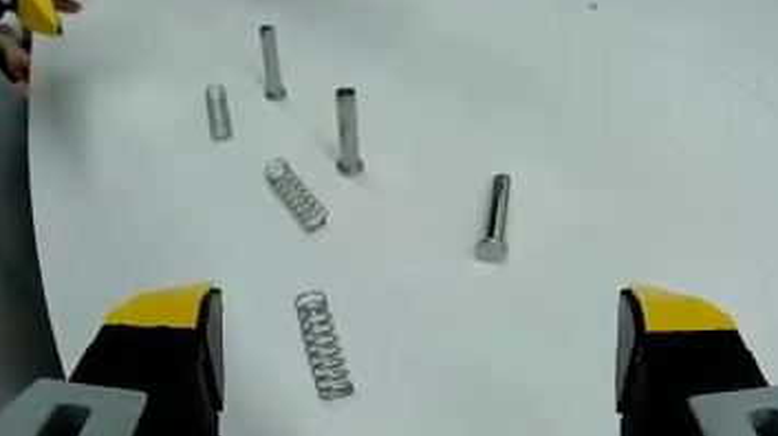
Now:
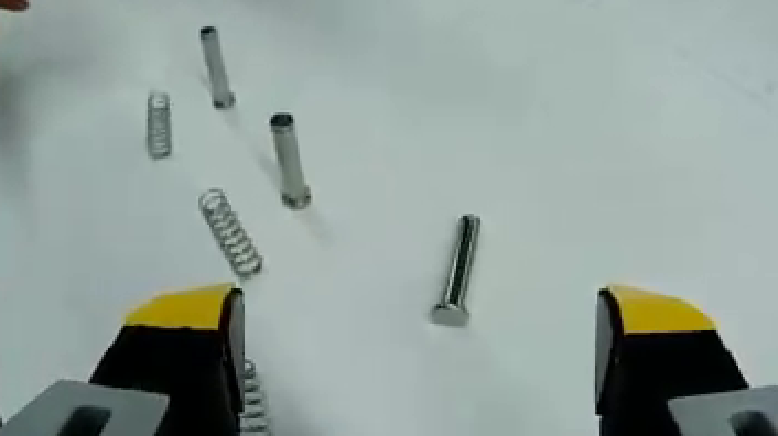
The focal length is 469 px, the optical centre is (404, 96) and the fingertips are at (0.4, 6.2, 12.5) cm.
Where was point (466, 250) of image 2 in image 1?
[501, 201]
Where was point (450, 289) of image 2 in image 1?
[490, 228]
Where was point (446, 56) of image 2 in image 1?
[468, 56]
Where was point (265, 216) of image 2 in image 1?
[325, 181]
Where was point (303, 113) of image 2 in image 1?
[360, 89]
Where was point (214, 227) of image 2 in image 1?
[280, 192]
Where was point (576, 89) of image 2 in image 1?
[583, 83]
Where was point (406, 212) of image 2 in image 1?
[446, 175]
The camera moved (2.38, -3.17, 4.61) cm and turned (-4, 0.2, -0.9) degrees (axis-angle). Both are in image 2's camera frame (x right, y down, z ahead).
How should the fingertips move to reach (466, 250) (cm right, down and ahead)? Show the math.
Match in image 1: (501, 201)
Lens distortion: small
With the camera's turn undone = (501, 201) rotated by (4, -0.2, 0.9) degrees = (497, 168)
Disparity in y = 168 - 250 = -82 px
Pixels from centre = 168 - 96 = 72 px
Depth = (focal length · move down - pixels from centre · move ahead) / disparity = (469 · (-3.17) - 72 · 4.61) / (-82) = (-1486.73 - 331.92) / (-82) = -1818.65 / (-82) = 22.2 cm
Right of the camera ≈ 3.1 cm
Down from the camera ≈ 7.6 cm
Offset = (right, down, depth) - fingertips = (3.1, 7.6, 22.2) - (0.4, 6.2, 12.5) = (2.7, 1.4, 9.7) cm
Between the fingers? no
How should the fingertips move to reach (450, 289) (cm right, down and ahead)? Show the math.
Match in image 1: (490, 228)
Lens distortion: small
With the camera's turn undone = (490, 228) rotated by (4, -0.2, 0.9) degrees = (485, 195)
Disparity in y = 195 - 289 = -94 px
Pixels from centre = 195 - 96 = 99 px
Depth = (focal length · move down - pixels from centre · move ahead) / disparity = (469 · (-3.17) - 99 · 4.61) / (-94) = (-1486.73 - 456.39) / (-94) = -1943.12 / (-94) = 20.7 cm
Right of the camera ≈ 2.2 cm
Down from the camera ≈ 9.1 cm
Offset = (right, down, depth) - fingertips = (2.2, 9.1, 20.7) - (0.4, 6.2, 12.5) = (1.8, 2.9, 8.2) cm
Between the fingers? no
